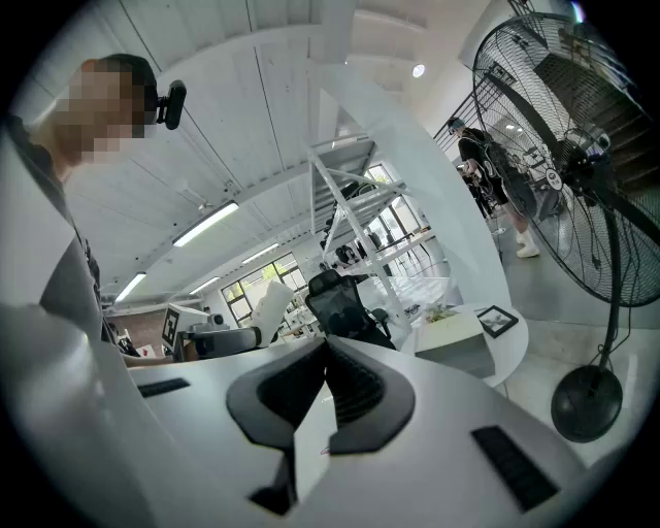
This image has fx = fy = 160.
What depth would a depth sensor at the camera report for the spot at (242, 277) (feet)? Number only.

14.8

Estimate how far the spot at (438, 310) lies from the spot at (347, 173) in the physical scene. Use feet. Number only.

3.0

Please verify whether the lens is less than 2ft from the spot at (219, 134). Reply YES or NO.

NO.

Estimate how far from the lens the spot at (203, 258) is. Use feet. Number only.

11.1

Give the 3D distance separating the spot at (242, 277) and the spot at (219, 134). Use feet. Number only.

13.5

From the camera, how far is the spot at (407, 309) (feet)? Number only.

3.3

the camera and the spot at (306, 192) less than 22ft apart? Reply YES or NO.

YES.

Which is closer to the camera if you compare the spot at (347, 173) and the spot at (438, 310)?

spot at (438, 310)

